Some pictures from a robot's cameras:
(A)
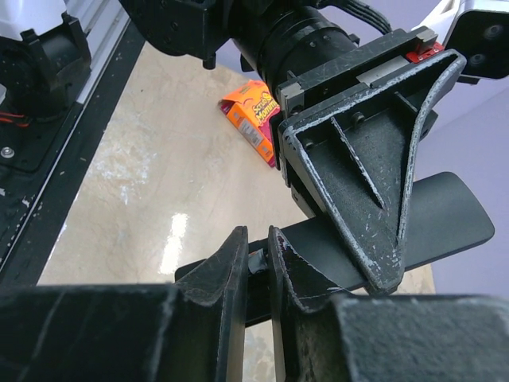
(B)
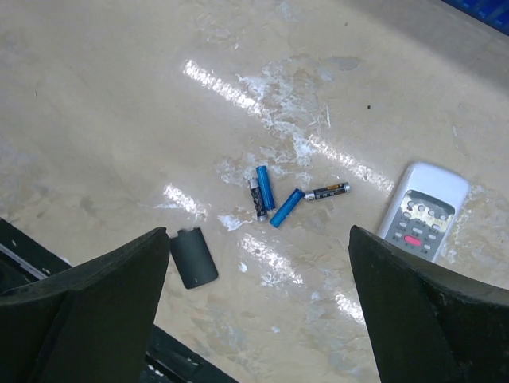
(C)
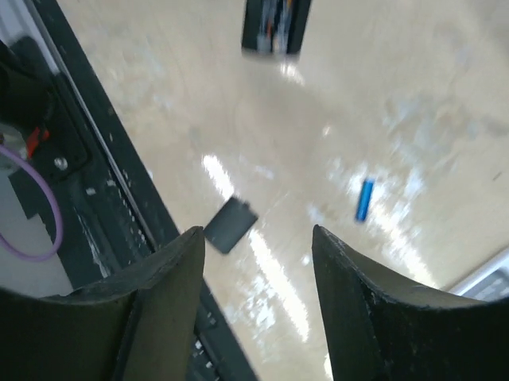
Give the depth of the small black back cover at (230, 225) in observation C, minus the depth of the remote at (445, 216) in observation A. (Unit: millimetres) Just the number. 193
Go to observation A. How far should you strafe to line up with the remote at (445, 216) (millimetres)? right: 86
